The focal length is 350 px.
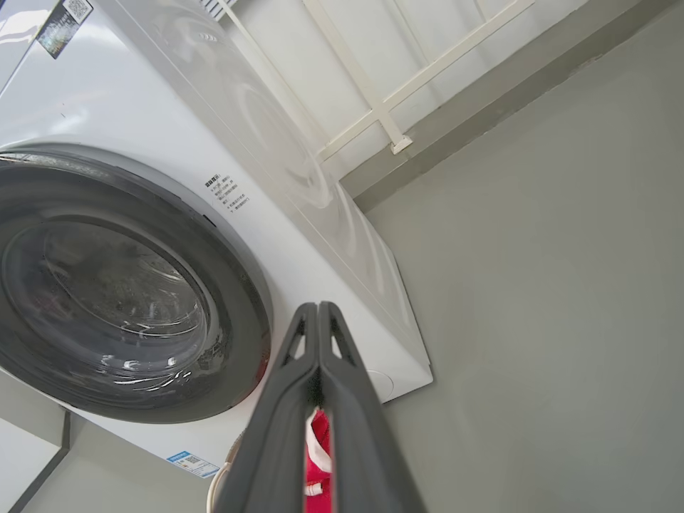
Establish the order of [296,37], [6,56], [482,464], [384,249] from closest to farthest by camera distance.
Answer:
[6,56]
[482,464]
[384,249]
[296,37]

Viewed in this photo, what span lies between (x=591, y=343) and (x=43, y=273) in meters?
0.87

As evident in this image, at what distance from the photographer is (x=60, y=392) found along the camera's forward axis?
545 millimetres

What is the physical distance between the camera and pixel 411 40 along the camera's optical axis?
1287 millimetres

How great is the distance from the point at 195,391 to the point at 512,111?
4.080ft

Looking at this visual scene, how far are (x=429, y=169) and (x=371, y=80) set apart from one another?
396 millimetres

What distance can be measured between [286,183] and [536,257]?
1.740 feet

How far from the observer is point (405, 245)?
3.440 feet

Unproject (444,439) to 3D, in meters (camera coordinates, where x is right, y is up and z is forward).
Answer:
(0.167, -0.302, 0.568)

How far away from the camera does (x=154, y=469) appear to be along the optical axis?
97.6cm

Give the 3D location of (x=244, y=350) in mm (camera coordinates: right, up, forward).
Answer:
(-147, -140, 499)

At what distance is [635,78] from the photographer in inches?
37.90

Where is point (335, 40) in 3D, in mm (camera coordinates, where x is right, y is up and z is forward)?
(-27, 691, 1170)

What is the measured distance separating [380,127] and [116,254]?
46.50 inches

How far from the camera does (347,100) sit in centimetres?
135.7

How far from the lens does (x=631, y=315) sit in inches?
21.54

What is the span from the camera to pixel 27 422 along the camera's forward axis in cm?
143.4

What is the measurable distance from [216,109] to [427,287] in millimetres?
618

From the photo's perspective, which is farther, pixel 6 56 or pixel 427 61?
pixel 427 61

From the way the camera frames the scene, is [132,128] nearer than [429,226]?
Yes

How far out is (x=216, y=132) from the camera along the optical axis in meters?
0.40

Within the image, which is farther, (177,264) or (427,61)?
(427,61)

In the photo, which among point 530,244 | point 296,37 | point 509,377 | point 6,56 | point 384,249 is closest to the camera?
point 6,56
